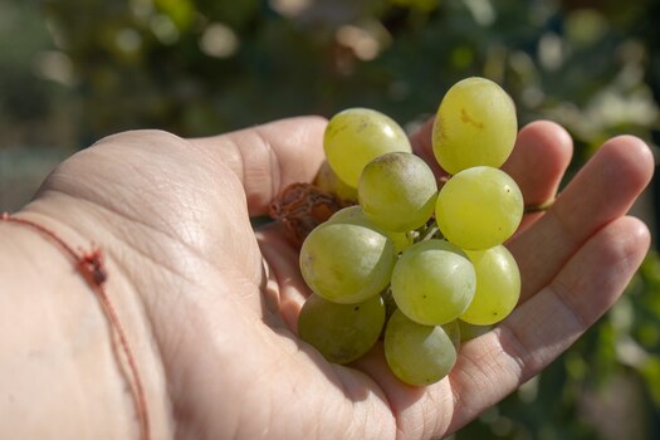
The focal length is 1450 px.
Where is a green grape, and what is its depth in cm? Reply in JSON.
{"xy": [474, 126], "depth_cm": 33.5}
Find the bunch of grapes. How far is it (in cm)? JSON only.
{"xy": [416, 236], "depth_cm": 34.3}
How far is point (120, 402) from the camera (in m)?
0.295
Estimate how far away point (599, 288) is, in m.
0.352
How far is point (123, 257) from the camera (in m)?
0.305
